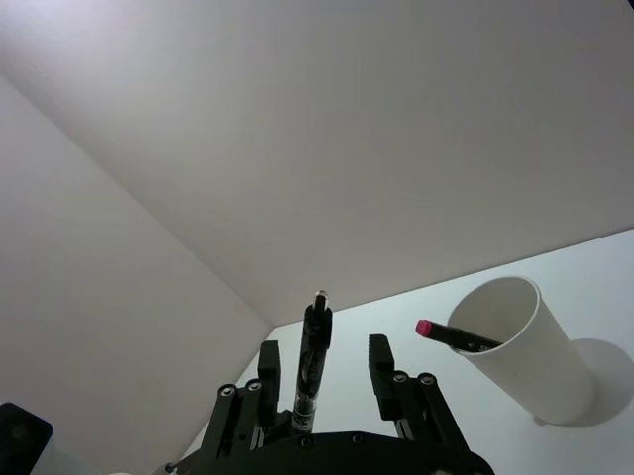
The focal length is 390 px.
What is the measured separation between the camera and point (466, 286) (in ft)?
1.940

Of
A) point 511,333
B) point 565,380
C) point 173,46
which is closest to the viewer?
point 565,380

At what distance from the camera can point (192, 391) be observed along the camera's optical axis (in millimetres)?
900

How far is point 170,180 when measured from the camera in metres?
0.842

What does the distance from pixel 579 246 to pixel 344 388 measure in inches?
15.35

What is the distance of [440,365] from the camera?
50.5 cm

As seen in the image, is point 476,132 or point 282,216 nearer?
point 476,132

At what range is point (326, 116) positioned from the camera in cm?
54.3

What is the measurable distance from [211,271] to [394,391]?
907 millimetres

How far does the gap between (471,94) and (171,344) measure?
0.801m

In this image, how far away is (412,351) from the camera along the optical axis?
22.31 inches

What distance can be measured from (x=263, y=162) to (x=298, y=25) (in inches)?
9.55

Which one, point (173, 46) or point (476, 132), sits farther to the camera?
point (173, 46)

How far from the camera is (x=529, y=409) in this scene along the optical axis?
34.1 cm

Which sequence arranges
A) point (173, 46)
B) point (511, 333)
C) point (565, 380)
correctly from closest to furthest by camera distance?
point (565, 380), point (511, 333), point (173, 46)

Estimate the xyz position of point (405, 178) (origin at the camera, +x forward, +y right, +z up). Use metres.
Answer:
(0.552, 0.129, 0.084)

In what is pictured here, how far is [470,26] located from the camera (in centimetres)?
38.6

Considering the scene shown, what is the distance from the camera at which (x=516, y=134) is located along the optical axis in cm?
43.5

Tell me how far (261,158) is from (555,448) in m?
0.543

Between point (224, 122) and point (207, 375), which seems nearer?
point (224, 122)

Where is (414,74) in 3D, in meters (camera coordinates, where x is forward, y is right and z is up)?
(0.446, 0.115, 0.188)

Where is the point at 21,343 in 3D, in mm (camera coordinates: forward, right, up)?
(745, -565, -204)

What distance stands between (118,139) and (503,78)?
2.464 feet
